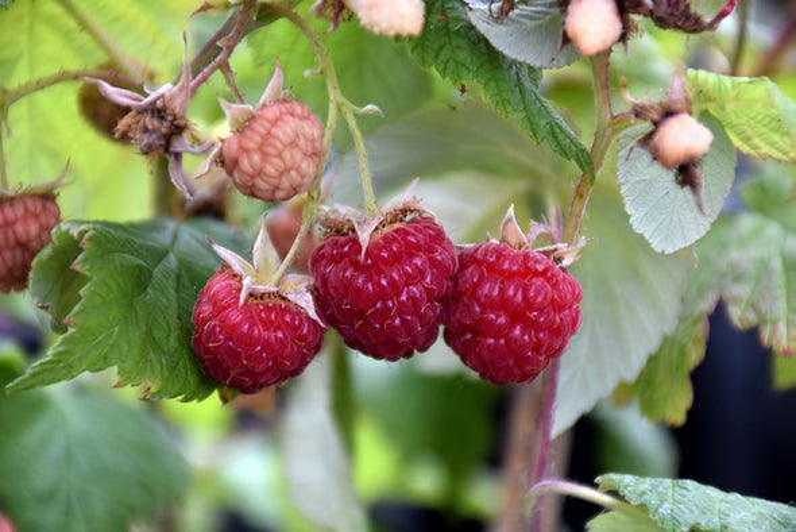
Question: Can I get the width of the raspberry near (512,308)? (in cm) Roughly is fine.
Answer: About 2 cm

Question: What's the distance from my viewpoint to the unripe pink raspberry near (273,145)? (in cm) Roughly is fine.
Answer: About 20 cm

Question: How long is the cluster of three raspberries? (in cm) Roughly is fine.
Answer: About 6 cm

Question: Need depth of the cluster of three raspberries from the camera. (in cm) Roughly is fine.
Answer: About 21 cm

